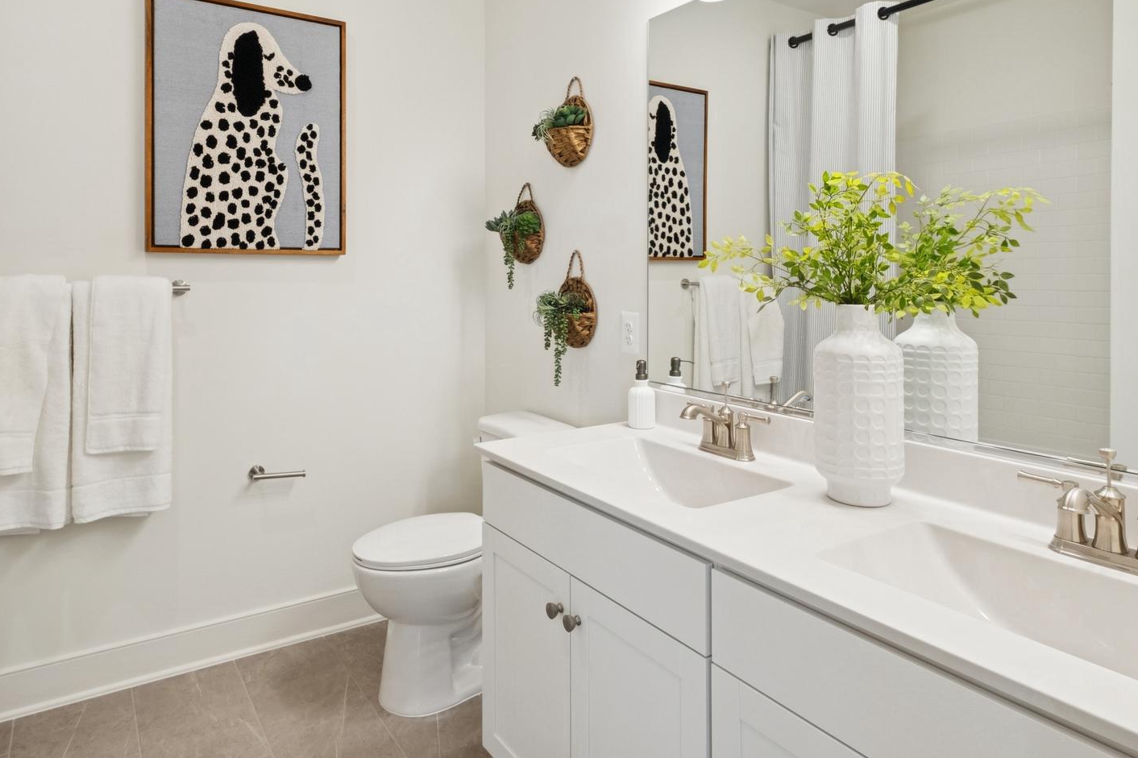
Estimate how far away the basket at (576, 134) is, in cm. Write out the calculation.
Edge pixels: (582, 83), (550, 154)
True span ≈ 25.4 cm
Span in pixels = √((582 − 550)² + (154 − 83)²) = 78 px
Focal length ≈ 690 px
Distance = focal length × true span / span in pixels = 690 × 25.4 / 78 = 224.7 cm
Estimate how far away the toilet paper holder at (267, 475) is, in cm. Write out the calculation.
Edge pixels: (247, 474), (307, 474)
True span ≈ 20.5 cm
Span in pixels = 307 − 247 = 60 px
Distance = focal length × true span / span in pixels = 690 × 20.5 / 60 = 235.8 cm
